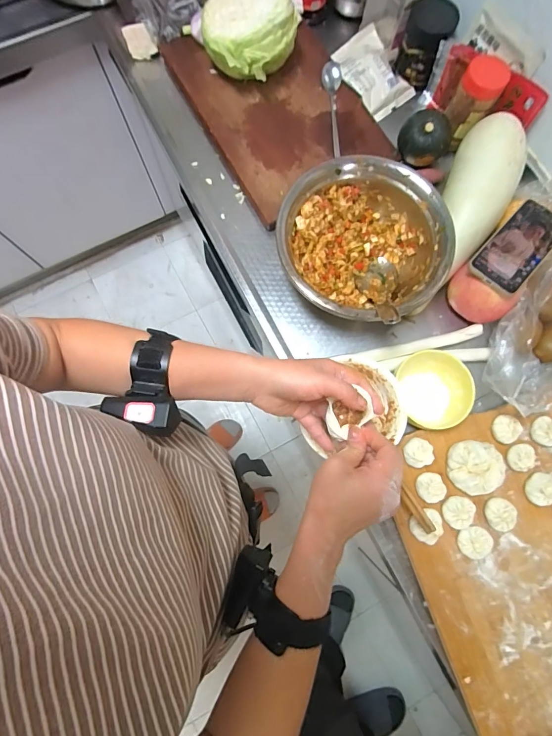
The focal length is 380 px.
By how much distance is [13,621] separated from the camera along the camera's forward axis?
0.580ft

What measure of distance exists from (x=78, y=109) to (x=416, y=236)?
96.3 centimetres

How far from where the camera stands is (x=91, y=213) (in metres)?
1.294

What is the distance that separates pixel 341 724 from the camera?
0.829 metres

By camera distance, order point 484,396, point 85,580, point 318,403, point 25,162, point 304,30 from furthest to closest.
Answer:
1. point 25,162
2. point 304,30
3. point 484,396
4. point 318,403
5. point 85,580

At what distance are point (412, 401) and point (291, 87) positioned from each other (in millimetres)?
610

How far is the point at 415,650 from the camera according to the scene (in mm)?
1281

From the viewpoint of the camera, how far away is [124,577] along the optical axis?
0.242 metres

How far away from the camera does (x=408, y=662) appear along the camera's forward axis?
1275 millimetres

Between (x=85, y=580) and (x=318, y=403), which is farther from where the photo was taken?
(x=318, y=403)

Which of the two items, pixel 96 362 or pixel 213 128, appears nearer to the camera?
pixel 96 362

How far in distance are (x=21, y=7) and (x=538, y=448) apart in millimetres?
1262

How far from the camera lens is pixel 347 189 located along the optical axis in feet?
1.968

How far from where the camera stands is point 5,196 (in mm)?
1127

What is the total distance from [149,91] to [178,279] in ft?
2.532

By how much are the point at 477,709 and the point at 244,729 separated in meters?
0.376

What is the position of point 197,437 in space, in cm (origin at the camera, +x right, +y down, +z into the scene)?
(-9.3, 8.3, 45.2)

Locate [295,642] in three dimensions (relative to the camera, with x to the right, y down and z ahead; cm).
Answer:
(1.6, 23.1, 31.9)

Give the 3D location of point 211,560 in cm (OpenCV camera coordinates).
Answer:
(-6.1, 18.1, 35.8)

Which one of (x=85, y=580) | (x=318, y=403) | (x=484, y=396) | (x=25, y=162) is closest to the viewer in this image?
(x=85, y=580)

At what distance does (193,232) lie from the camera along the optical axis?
1.569 m

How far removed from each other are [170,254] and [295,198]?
1094mm

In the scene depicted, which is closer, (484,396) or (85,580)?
(85,580)
